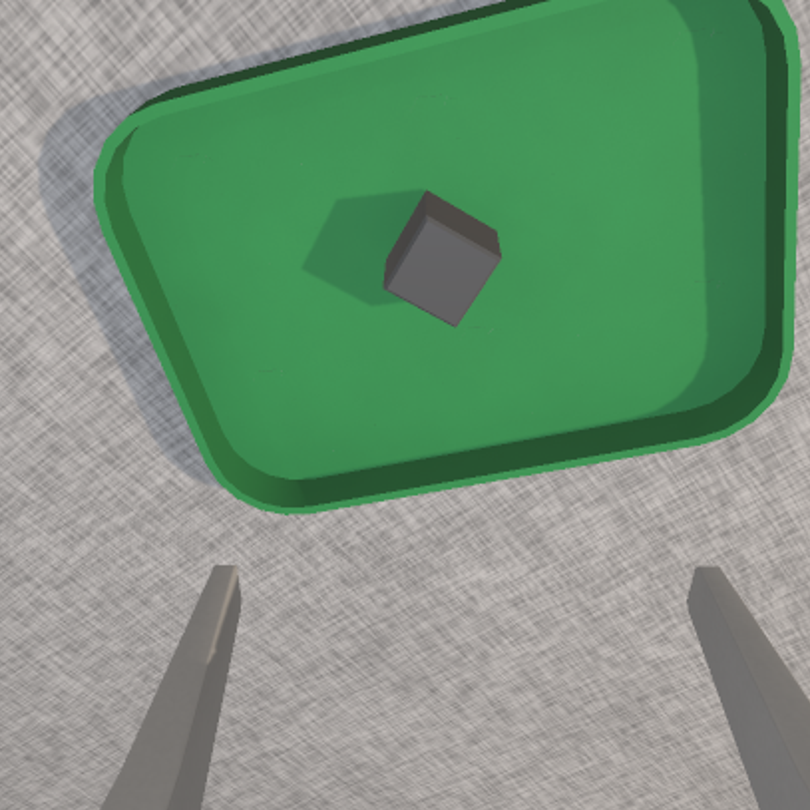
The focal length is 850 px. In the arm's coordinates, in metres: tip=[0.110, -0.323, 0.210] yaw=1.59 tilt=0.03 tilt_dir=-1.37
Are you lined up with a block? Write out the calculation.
Block: pixel (442, 259)
Spot straight below the gripper: (448, 258)
Gap right in the picture ≈ -0.002 m
Gap up in the picture ≈ 0.000 m
Picture right, in the arm's axes = (cos(yaw), sin(yaw)) = (cos(1.59), sin(1.59)) = (-0.019, 1.000)
Picture up, in the arm's axes = (-sin(yaw), cos(yaw)) = (-1.000, -0.019)
Move = gap right · picture right + gap up · picture up = -0.002 · (-0.019, 1.000) + 0.000 · (-1.000, -0.019) = (0.000, -0.002) m
Goal = tip + move = (0.110, -0.323) + (0.000, -0.002) = (0.110, -0.325) m
Distance to move = √(0.000² + (-0.002)²) = 0.002 m
Lined up (within 0.02 m)? 0.002 < 0.02, so yes
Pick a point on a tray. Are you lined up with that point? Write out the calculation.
Tray: pixel (530, 142)
Spot straight below the gripper: (448, 258)
Gap right in the picture ≈ 0.022 m
Gap up in the picture ≈ 0.025 m
Picture right, in the arm's axes = (cos(yaw), sin(yaw)) = (cos(1.59), sin(1.59)) = (-0.019, 1.000)
Picture up, in the arm's axes = (-sin(yaw), cos(yaw)) = (-1.000, -0.019)
Move = gap right · picture right + gap up · picture up = 0.022 · (-0.019, 1.000) + 0.025 · (-1.000, -0.019) = (-0.025, 0.022) m
Goal = tip + move = (0.110, -0.323) + (-0.025, 0.022) = (0.085, -0.301) m
Distance to move = √((-0.025)² + 0.022²) = 0.033 m
Lined up (within 0.02 m)? 0.033 ≥ 0.02, so no
